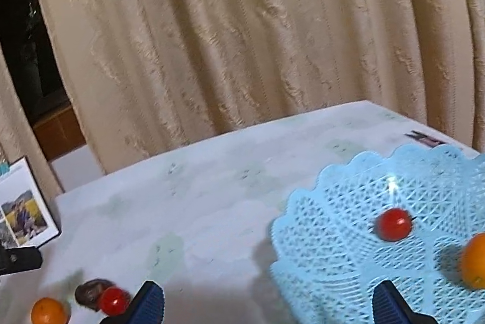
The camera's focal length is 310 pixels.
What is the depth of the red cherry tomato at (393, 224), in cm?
24.6
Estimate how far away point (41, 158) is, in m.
0.653
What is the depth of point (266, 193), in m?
0.356
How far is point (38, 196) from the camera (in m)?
0.393
